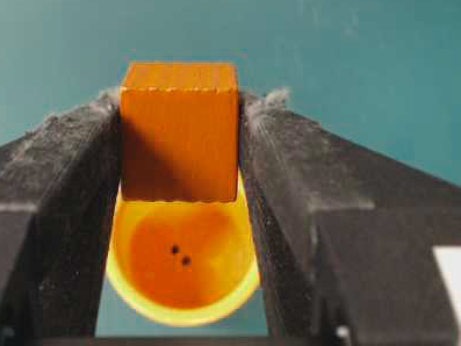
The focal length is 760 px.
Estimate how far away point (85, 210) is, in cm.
11.8
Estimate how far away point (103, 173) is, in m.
0.130
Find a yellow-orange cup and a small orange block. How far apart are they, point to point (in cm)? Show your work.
Yellow-orange cup: pixel (182, 258), depth ≈ 32.4 cm
Small orange block: pixel (177, 107), depth ≈ 13.8 cm
Offset across the image ≈ 7.2 cm
Depth offset = 32.4 - 13.8 = 18.6 cm
Distance = √(offset across the image² + depth offset²) = √(7.2² + 18.6²) = 19.9 cm
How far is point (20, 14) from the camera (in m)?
0.367
